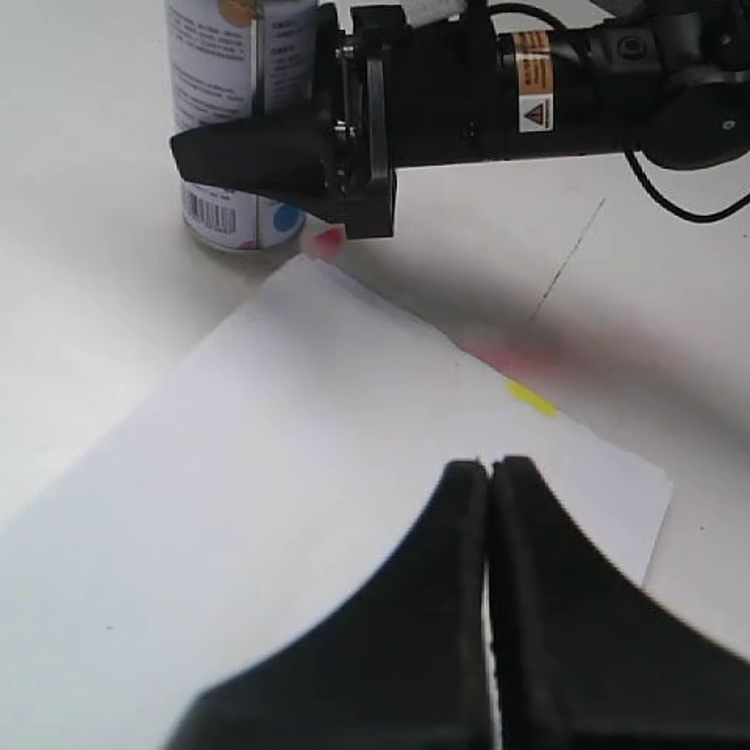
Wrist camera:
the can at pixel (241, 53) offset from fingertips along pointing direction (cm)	23.7
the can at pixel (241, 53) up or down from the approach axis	up
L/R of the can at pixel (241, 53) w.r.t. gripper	left
